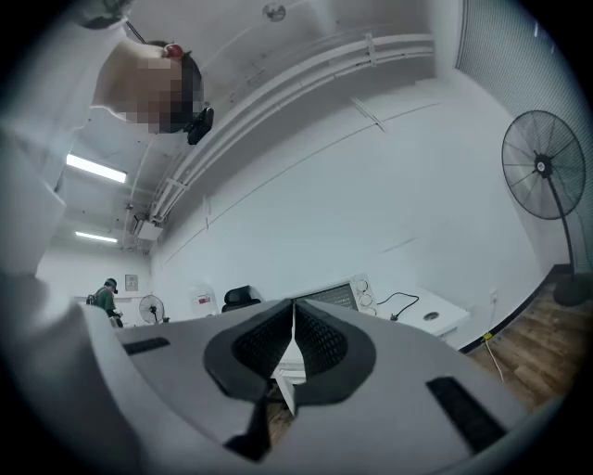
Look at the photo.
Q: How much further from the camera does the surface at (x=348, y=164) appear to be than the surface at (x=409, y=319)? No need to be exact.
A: About 635 mm
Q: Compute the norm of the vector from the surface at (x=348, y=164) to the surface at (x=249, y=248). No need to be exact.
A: About 1263 mm
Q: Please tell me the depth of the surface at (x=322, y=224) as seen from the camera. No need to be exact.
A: About 1125 mm
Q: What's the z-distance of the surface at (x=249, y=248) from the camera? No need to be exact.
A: About 1440 mm
